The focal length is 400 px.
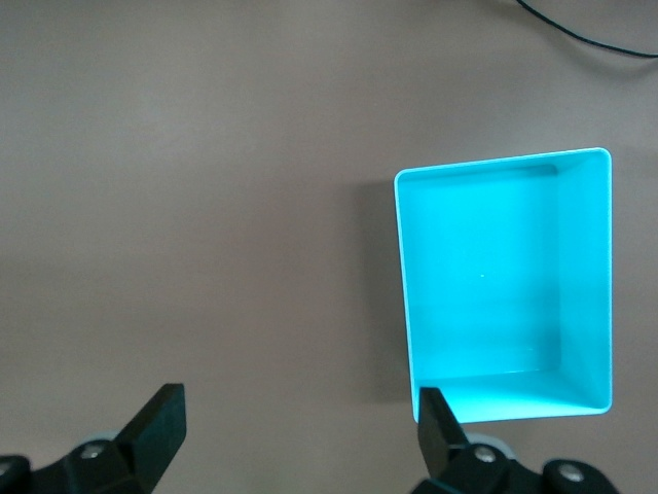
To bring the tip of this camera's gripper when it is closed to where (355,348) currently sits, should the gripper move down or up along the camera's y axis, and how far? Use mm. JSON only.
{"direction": "down", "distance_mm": 90}

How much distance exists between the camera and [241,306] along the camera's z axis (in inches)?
23.45

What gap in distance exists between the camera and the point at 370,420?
0.614m

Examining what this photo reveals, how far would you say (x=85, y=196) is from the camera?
0.581m

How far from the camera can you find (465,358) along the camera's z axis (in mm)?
591

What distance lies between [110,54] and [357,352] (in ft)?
1.809

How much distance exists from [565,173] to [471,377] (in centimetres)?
31.8

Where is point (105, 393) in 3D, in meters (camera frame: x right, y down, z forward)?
(-0.361, 0.232, 0.630)

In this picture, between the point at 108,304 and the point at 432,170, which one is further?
the point at 108,304

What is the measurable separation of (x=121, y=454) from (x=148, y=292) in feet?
1.756

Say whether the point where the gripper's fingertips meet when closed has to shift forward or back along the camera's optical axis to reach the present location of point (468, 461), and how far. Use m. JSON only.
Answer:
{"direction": "back", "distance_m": 0.063}

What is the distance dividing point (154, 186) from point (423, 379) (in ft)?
1.601

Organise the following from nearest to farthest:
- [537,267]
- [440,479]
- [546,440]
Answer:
[440,479] < [537,267] < [546,440]

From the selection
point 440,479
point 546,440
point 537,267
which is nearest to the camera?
point 440,479

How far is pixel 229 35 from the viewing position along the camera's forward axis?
1.759 ft

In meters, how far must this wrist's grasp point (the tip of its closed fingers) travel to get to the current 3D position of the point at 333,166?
0.430

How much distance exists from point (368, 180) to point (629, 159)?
13.95 inches

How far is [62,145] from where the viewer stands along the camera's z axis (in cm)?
57.1

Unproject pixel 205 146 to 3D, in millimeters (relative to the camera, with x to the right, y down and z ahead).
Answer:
(-179, -144, 561)

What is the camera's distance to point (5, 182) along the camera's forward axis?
23.01 inches

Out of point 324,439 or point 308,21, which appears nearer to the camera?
point 308,21

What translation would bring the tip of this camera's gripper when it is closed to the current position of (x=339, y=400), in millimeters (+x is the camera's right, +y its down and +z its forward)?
(24, 175, 448)

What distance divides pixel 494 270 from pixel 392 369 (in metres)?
0.210

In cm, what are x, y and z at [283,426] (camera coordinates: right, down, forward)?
(-7.6, 28.0, 62.3)

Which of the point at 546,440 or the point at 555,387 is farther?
the point at 546,440

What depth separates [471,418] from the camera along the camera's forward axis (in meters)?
0.499

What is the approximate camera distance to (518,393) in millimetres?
541
